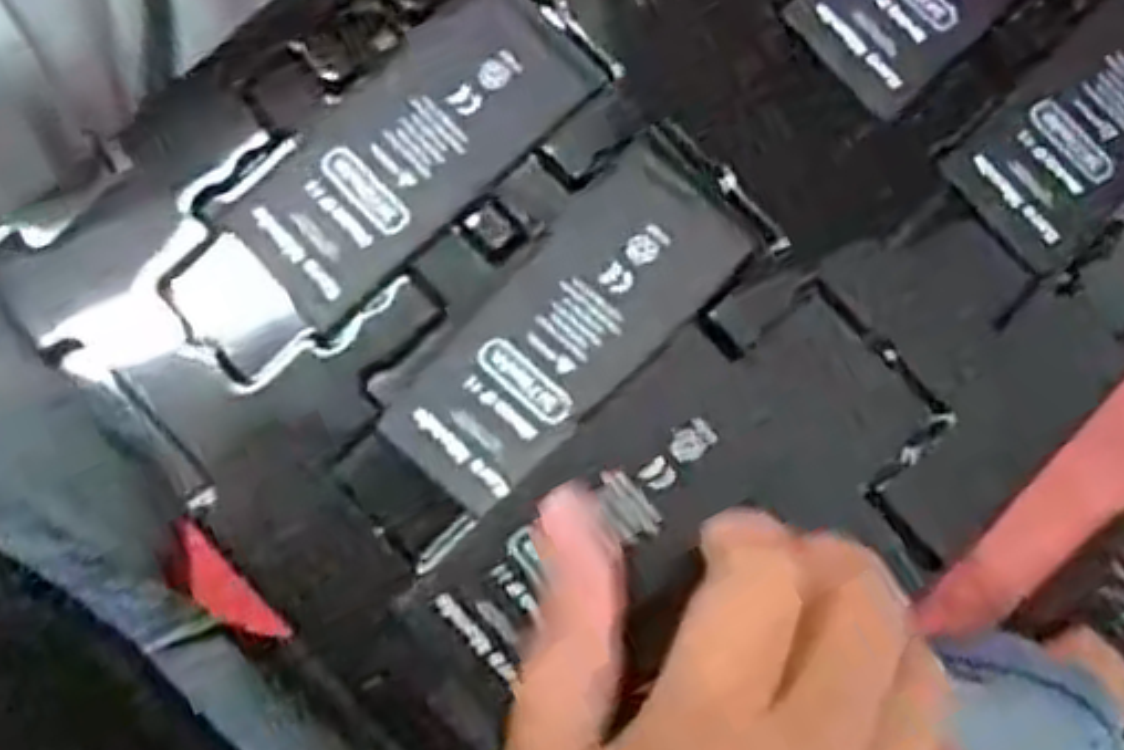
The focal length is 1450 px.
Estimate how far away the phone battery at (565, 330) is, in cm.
37.1
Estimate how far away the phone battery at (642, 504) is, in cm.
35.7
